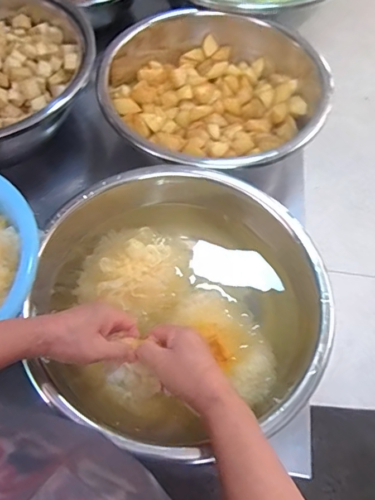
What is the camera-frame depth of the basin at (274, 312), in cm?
60.4
